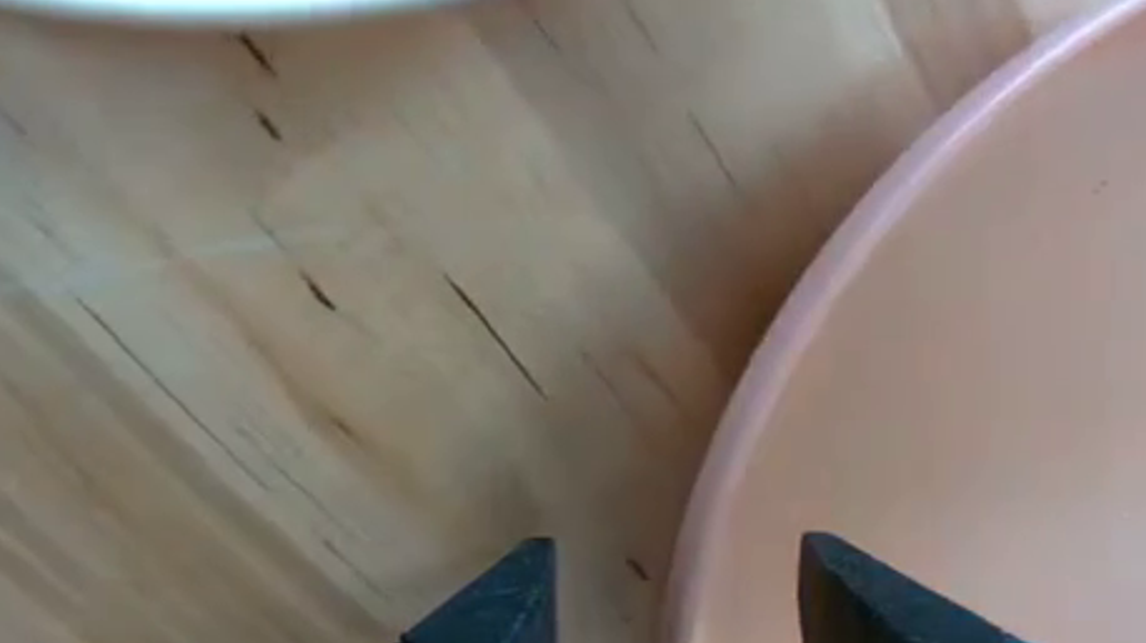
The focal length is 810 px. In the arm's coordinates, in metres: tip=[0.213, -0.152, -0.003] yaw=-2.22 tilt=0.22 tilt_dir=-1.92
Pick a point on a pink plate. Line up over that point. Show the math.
Pink plate: at (1067, 391)
Where the gripper would land: (671, 553)
Gap right in the picture ≈ 0.068 m
Gap up in the picture ≈ 0.018 m
Picture right, in the arm's axes = (cos(yaw), sin(yaw)) = (cos(-2.22), sin(-2.22)) = (-0.605, -0.797)
Picture up, in the arm's axes = (-sin(yaw), cos(yaw)) = (0.797, -0.605)
Move = gap right · picture right + gap up · picture up = 0.068 · (-0.605, -0.797) + 0.018 · (0.797, -0.605) = (-0.027, -0.065) m
Goal = tip + move = (0.213, -0.152) + (-0.027, -0.065) = (0.186, -0.217) m
Distance to move = √((-0.027)² + (-0.065)²) = 0.070 m
Lined up already (within 0.02 m)? 0.070 ≥ 0.02, so no
